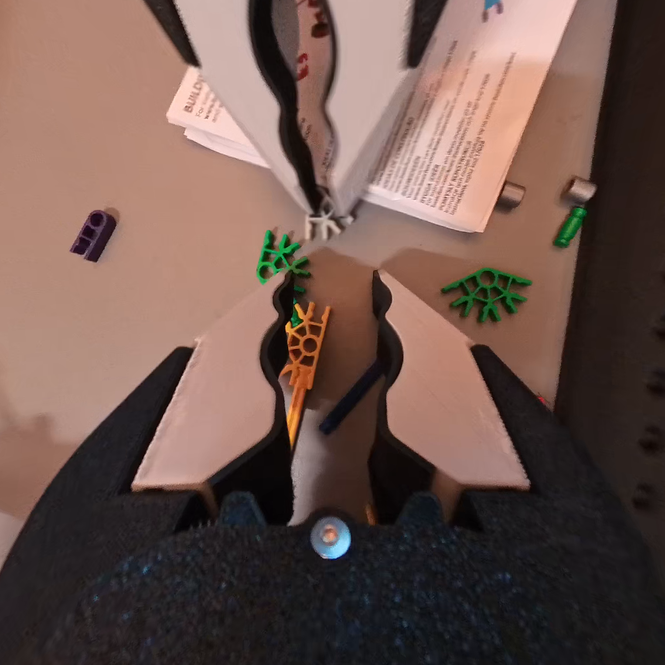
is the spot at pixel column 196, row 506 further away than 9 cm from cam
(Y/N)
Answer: N
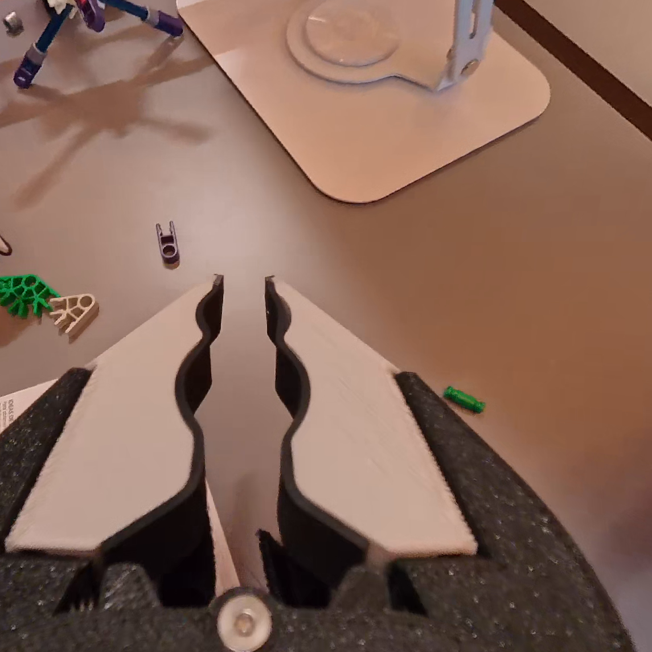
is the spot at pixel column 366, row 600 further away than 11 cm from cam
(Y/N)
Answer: N
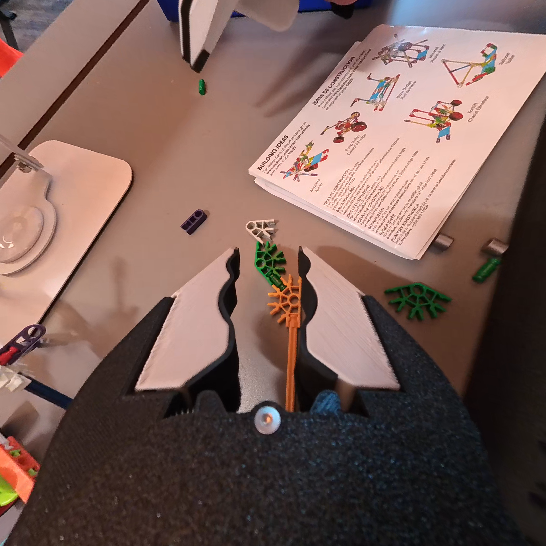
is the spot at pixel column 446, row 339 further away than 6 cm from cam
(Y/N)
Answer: Y
